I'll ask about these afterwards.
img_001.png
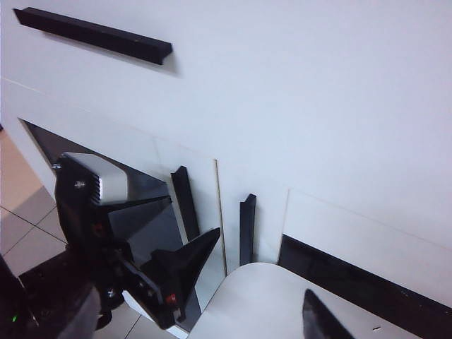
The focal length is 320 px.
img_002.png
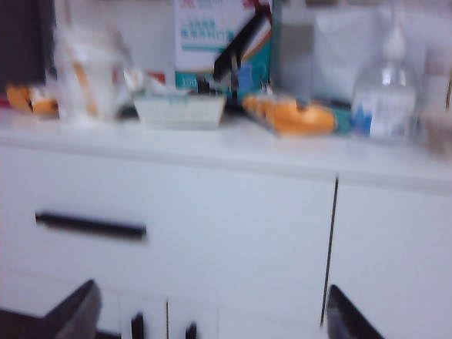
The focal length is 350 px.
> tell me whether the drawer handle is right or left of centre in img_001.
left
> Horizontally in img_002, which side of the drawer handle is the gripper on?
right
